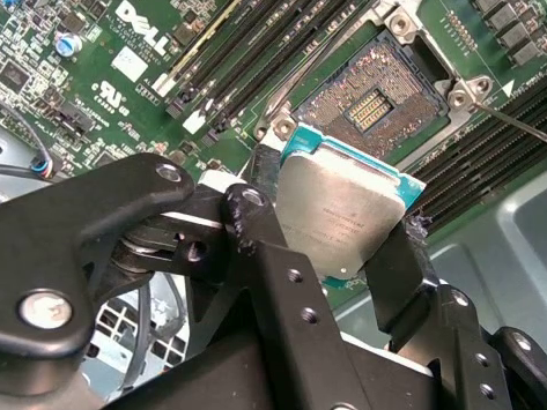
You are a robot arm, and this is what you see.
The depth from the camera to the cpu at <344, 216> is 14.2 cm.
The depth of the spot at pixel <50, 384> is 6.1 cm.
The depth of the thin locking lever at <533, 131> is 22.6 cm.
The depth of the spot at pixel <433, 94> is 21.8 cm.
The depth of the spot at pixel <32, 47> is 22.2 cm.
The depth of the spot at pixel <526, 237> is 22.4 cm.
